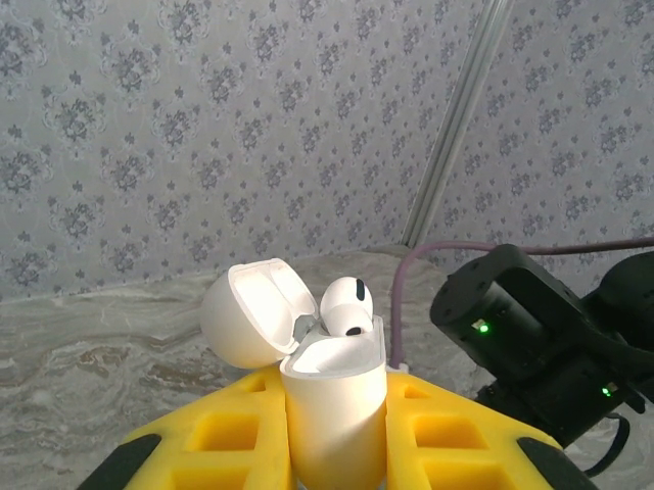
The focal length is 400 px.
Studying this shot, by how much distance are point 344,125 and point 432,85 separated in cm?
23.2

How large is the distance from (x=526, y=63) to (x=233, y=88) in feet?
1.927

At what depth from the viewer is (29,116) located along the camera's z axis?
1.481 feet

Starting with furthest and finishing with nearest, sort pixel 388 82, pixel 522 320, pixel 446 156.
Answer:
pixel 446 156 → pixel 388 82 → pixel 522 320

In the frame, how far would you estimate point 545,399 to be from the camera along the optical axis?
0.229 m

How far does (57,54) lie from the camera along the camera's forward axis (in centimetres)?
43.6

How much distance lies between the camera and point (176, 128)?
21.31 inches

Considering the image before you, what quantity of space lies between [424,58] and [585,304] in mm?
657

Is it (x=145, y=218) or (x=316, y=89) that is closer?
(x=145, y=218)

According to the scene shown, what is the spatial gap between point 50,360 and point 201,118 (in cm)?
34.9

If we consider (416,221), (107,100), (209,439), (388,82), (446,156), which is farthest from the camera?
(416,221)

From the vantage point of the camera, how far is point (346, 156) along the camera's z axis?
756 mm

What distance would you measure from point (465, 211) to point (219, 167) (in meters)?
0.573

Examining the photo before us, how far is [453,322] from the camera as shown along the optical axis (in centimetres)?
23.5

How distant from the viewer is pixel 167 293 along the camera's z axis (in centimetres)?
58.5

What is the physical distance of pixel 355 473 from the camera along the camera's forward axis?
0.072 m

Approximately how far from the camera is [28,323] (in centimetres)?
46.9

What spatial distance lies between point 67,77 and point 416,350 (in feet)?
1.906

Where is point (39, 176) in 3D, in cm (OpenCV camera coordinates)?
(-34.7, -8.4, 48.1)

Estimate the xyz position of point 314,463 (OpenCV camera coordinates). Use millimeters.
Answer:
(-2, 40, 72)

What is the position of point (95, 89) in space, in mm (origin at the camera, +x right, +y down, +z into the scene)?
(-272, -185, 471)

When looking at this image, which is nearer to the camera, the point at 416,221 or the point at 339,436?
the point at 339,436

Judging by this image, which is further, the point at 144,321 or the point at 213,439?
the point at 144,321
